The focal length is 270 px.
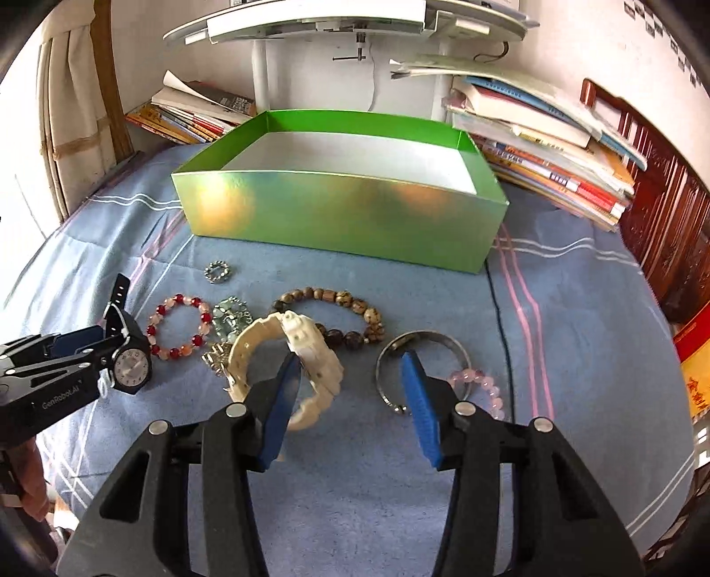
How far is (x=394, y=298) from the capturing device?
0.200 meters

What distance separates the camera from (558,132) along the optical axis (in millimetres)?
226

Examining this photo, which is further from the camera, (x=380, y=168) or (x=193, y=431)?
(x=380, y=168)

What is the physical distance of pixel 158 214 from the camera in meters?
0.276

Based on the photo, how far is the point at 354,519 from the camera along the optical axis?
0.103 metres

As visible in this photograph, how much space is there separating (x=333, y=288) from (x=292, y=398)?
0.376 ft

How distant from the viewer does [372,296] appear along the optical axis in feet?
0.656

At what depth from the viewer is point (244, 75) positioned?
1.432ft

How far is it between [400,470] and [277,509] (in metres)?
0.069

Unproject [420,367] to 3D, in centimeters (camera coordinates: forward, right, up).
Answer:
(10.2, 2.7, -3.1)

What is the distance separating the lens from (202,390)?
0.147 m

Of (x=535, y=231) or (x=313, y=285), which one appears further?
(x=535, y=231)

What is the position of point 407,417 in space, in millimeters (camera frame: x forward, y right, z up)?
(142, 32, -74)

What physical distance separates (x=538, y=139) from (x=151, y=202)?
0.518 meters

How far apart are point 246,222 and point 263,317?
0.088 meters

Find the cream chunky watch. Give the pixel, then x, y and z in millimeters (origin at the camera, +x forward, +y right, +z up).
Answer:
(306, 341), at (126, -21, -25)

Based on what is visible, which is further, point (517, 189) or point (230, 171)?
point (517, 189)

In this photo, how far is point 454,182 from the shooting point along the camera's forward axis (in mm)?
303
